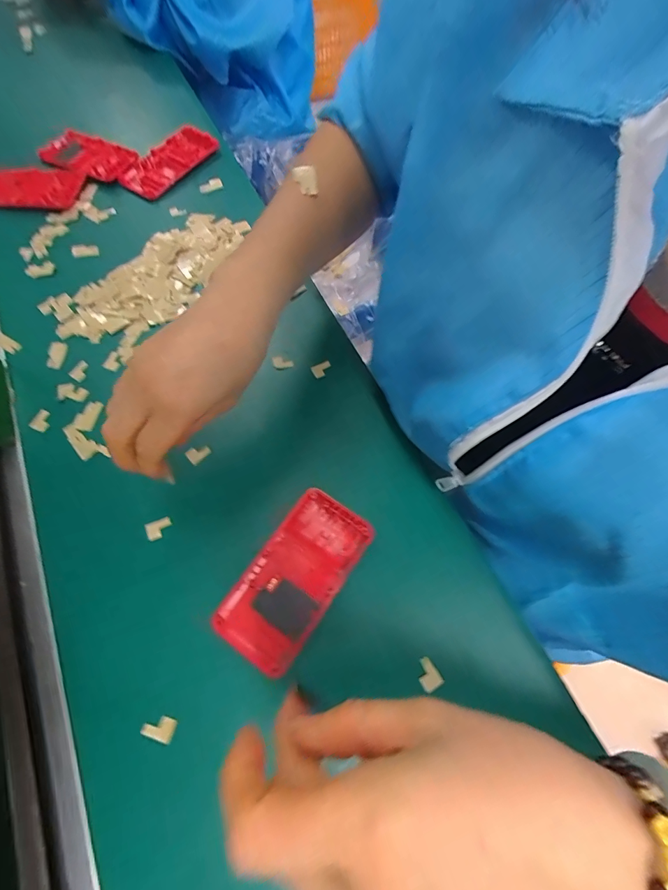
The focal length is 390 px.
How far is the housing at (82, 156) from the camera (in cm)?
49.7
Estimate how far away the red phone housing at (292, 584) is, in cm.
28.4
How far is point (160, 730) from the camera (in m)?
0.252
